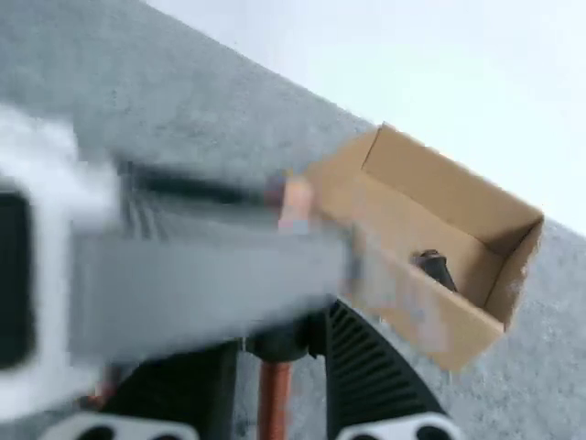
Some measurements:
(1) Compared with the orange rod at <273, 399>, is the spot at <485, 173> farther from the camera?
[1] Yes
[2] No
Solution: 1
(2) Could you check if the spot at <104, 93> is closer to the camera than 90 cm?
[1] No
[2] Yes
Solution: 2
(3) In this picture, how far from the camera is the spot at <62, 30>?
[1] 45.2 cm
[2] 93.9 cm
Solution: 1
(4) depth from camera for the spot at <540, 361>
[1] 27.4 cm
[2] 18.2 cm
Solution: 1
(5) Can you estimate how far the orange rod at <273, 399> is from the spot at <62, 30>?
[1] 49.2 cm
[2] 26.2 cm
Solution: 1
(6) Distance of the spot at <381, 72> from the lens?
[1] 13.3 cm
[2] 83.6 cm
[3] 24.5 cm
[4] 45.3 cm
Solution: 4
